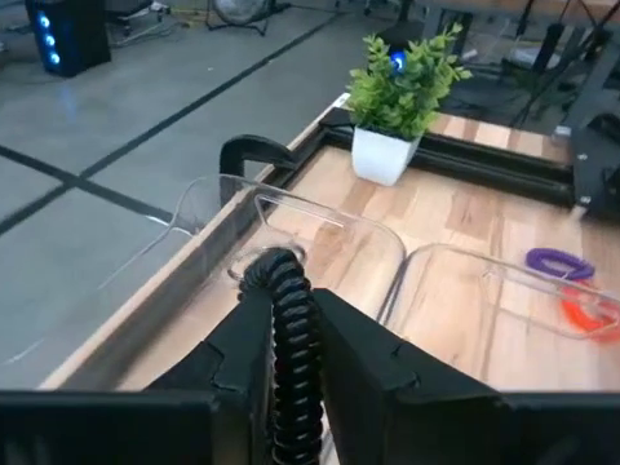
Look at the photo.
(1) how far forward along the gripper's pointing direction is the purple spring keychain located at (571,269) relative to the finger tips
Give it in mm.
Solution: 273 mm.
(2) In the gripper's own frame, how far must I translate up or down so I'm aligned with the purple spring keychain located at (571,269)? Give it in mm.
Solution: 112 mm down.
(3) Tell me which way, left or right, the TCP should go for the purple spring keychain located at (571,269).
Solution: Right.
